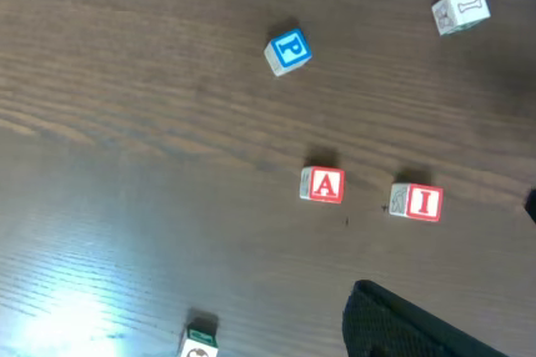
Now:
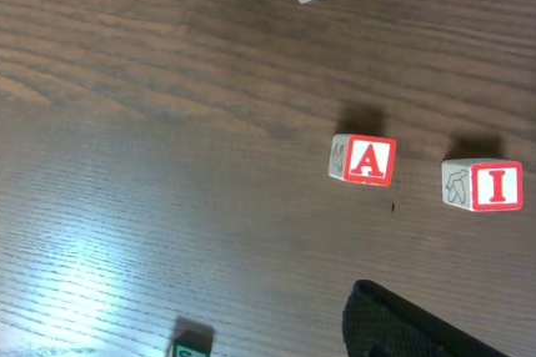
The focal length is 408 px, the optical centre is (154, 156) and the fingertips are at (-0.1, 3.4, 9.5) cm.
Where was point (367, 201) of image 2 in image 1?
[327, 215]
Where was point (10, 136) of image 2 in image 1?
[64, 168]
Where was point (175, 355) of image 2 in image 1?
[189, 335]
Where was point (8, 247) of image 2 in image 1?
[59, 253]
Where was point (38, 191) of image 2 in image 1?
[83, 210]
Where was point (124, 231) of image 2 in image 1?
[148, 240]
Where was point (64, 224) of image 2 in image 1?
[103, 234]
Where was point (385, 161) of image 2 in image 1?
[337, 185]
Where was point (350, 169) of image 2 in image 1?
[313, 190]
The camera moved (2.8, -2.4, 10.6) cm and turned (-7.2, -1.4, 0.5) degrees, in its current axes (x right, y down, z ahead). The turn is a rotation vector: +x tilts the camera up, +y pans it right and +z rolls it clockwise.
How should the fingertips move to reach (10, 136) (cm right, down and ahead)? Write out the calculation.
In image 1: (64, 168)
Lens distortion: small
With the camera's turn undone = (64, 168) rotated by (7.2, 1.4, -0.5) degrees = (74, 117)
Parallax in x = 74 - 10 = 64 px
Pixels from centre = 74 - 154 = -80 px
Depth = (focal length * move right - pixels from centre * move ahead) / parallax = (408 * 2.8 - (-80) * 10.6) / 64 = (1142.4 - (-848)) / 64 = 1990.4 / 64 = 31.1 cm
Right of the camera = (x - centre x) * depth / focal length = (10 - 154) * 31.1 / 408 = -11.0 cm
Down from the camera = (y - centre y) * depth / focal length = (136 - 156) * 31.1 / 408 = -1.5 cm
From the fingertips = (right, down, depth) - fingertips = (-11.0, -1.5, 31.1) - (-0.1, 3.4, 9.5) = (-10.9, -4.9, 21.6) cm
If I closed now, would that point be between the fingertips? no
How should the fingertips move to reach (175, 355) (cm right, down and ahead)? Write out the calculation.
In image 1: (189, 335)
Lens distortion: small
With the camera's turn undone = (189, 335) rotated by (7.2, 1.4, -0.5) degrees = (199, 277)
Parallax in y = 277 - 355 = -78 px
Pixels from centre = 277 - 156 = 121 px
Depth = (focal length * move down - pixels from centre * move ahead) / parallax = (408 * (-2.4) - 121 * 10.6) / (-78) = (-979.2 - 1282.6) / (-78) = -2261.8 / (-78) = 29.0 cm
Right of the camera ≈ 1.5 cm
Down from the camera ≈ 14.3 cm
From the fingertips = (right, down, depth) - fingertips = (1.5, 14.3, 29.0) - (-0.1, 3.4, 9.5) = (1.6, 10.9, 19.5) cm
If I closed now, would that point be between the fingertips? no
